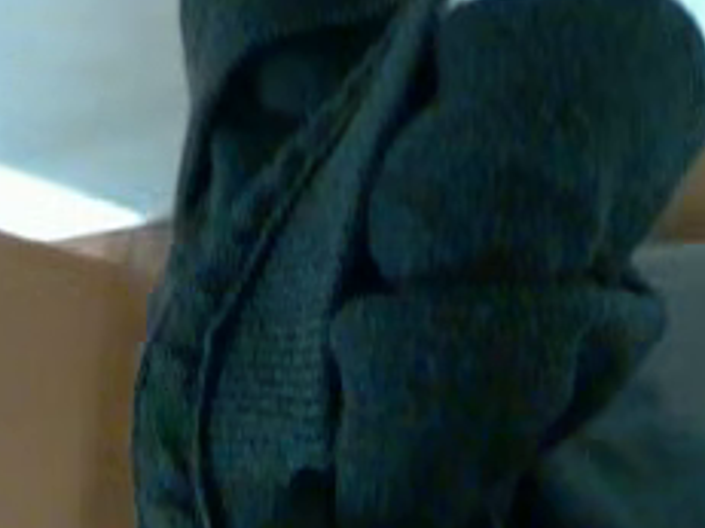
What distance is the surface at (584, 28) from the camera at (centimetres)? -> 9.3 centimetres
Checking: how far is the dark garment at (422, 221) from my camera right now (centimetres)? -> 9.1 centimetres
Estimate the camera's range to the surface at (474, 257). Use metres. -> 0.090 metres
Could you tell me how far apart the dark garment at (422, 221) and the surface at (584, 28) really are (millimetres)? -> 24 millimetres
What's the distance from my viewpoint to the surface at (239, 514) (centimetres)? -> 10.5 centimetres
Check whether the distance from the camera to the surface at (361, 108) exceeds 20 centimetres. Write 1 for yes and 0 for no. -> 0
